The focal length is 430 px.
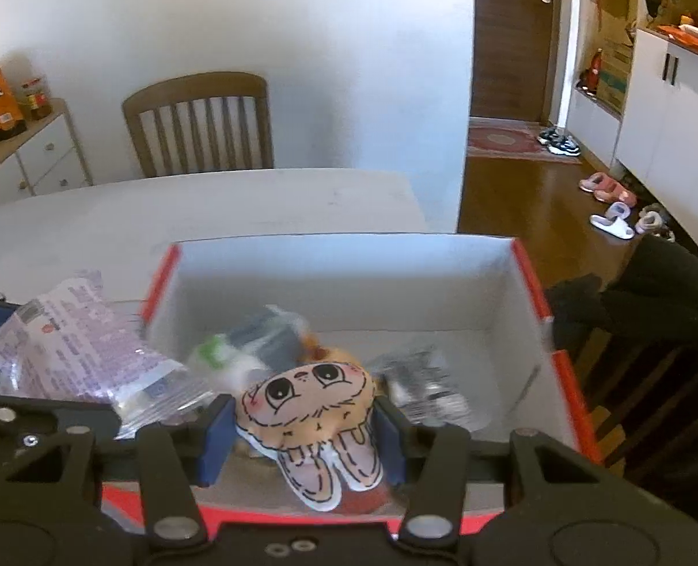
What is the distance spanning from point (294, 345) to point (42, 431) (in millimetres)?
210

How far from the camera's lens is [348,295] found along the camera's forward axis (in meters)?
0.368

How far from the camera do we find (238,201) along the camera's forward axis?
0.582 m

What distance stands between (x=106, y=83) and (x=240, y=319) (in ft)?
3.826

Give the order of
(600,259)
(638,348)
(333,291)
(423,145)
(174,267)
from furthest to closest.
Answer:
(600,259)
(423,145)
(638,348)
(333,291)
(174,267)

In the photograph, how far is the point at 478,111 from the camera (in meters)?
2.756

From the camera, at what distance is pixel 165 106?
114.7 centimetres

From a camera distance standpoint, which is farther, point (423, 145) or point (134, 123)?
point (423, 145)

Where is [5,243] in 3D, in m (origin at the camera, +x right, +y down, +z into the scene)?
(-0.570, -0.077, 0.545)

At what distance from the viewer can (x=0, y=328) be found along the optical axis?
0.458 ft

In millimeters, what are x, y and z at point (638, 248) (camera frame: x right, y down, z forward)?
(405, -53, 496)

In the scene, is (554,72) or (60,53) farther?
(554,72)

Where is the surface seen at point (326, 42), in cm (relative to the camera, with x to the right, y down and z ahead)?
(-4.9, -68.2, 107.4)

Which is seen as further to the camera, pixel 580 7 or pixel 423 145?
pixel 580 7

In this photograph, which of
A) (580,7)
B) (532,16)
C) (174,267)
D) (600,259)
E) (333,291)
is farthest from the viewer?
(532,16)

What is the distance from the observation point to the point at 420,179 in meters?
1.383

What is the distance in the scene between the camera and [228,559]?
0.045 meters

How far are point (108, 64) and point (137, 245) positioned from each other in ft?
3.072

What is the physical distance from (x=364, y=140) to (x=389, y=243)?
40.97 inches

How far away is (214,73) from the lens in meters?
1.083

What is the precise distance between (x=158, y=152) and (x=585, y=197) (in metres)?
2.098

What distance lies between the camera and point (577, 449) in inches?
7.78

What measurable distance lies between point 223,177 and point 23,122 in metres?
0.910
